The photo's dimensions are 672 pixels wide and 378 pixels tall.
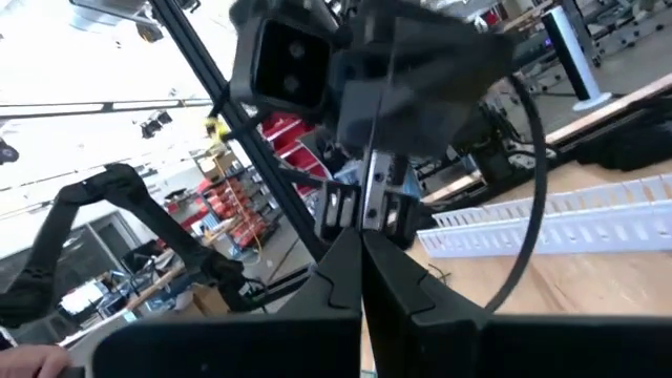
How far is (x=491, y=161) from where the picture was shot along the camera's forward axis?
1.892 ft

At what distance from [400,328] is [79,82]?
390.9 centimetres

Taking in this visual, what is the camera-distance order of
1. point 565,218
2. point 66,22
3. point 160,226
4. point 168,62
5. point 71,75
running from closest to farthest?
point 565,218 < point 160,226 < point 66,22 < point 71,75 < point 168,62

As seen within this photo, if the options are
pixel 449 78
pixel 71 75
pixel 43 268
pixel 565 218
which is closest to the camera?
pixel 449 78

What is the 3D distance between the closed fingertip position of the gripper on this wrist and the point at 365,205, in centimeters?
7.7

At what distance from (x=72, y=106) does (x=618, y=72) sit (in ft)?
17.446

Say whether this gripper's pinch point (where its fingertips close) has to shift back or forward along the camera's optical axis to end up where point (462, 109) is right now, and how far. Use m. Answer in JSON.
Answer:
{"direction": "forward", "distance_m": 0.045}

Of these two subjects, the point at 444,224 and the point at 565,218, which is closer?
the point at 565,218

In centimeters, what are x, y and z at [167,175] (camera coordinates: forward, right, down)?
(401.4, -196.9, -14.1)

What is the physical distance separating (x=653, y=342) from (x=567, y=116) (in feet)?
12.378

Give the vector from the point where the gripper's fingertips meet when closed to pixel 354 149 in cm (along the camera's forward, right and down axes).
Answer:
(6.3, 0.0, -3.8)

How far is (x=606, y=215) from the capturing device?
1.023 feet

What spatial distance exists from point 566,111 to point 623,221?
3576 mm

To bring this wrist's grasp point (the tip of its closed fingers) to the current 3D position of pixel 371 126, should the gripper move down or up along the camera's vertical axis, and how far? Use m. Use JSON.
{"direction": "up", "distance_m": 0.048}

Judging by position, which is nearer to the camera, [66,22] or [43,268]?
[43,268]

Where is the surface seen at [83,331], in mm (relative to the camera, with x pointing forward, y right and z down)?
(2358, -1754, 1008)

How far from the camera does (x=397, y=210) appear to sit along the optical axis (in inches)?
7.77

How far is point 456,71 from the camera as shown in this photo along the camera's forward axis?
124 millimetres

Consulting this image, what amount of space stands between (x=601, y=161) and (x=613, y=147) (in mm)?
24

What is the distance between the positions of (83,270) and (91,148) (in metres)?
1.310

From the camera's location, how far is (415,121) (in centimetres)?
16.4

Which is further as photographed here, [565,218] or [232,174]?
[232,174]

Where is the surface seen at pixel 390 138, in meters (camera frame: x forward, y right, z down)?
(0.168, 0.028, -0.025)

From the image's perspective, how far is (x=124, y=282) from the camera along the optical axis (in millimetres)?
2543

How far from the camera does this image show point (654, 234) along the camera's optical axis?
0.961ft

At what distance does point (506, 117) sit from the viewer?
54.5 cm

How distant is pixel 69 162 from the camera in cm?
357.9
